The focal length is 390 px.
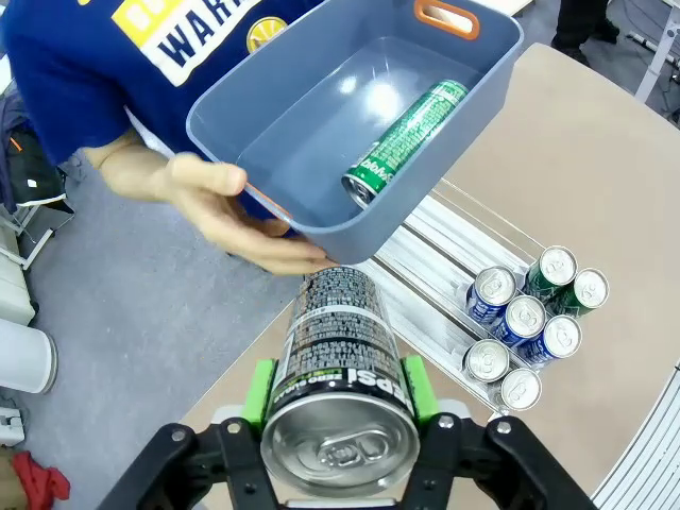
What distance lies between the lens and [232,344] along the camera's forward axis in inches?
62.65

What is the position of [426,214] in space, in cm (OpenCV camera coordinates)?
(14.4, -7.5, 63.6)

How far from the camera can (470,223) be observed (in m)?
0.62

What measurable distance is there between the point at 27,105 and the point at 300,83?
334mm

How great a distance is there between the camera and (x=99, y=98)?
36.7 cm

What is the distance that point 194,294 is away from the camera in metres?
1.71

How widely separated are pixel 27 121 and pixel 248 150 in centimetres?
213.5

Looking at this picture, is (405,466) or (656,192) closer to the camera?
(405,466)

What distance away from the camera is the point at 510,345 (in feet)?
1.56

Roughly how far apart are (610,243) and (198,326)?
161.0 cm

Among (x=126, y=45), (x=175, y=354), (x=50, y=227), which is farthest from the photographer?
(x=50, y=227)

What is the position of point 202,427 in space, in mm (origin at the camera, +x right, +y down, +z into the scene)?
(-245, 299, 600)

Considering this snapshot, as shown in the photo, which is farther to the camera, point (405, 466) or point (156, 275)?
point (156, 275)

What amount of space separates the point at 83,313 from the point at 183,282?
72.9cm

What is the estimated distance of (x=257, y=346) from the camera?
0.63m

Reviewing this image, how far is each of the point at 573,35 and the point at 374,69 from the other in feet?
6.48

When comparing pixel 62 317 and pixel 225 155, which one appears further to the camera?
pixel 62 317

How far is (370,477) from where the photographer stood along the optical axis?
11.1 cm

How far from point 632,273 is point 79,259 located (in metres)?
2.56

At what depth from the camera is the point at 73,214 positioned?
2065 millimetres

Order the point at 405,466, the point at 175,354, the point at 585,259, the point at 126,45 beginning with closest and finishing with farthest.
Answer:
the point at 405,466 < the point at 126,45 < the point at 585,259 < the point at 175,354

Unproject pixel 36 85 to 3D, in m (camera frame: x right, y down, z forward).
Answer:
(-0.342, -0.194, 0.298)

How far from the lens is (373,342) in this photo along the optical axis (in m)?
0.13
